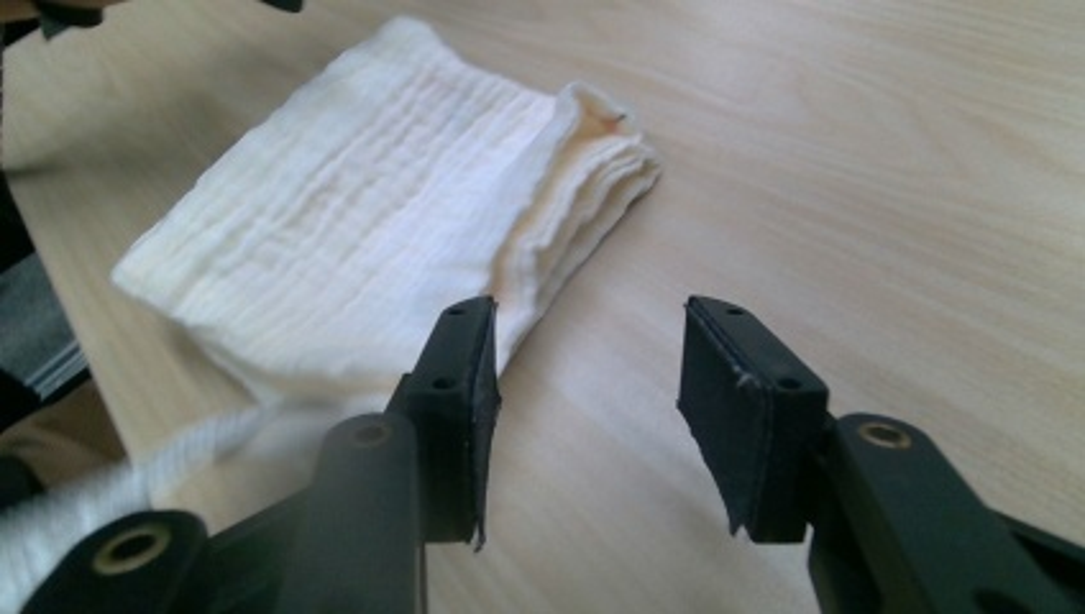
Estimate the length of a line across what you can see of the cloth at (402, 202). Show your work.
True span ~ 15.3 cm
Edge pixels: (249, 393), (503, 79)
Span in pixels = sqrt((503 - 249)**2 + (393 - 79)**2) = 404 px
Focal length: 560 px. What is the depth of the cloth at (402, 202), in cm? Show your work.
Depth = focal length * true span / span in pixels = 560 * 15.3 / 404 = 21.2 cm
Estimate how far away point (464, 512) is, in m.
0.074
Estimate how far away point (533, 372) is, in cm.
16.0
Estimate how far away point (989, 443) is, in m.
0.124
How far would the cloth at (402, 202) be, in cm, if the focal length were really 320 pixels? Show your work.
Depth = focal length * true span / span in pixels = 320 * 15.3 / 404 = 12.1 cm
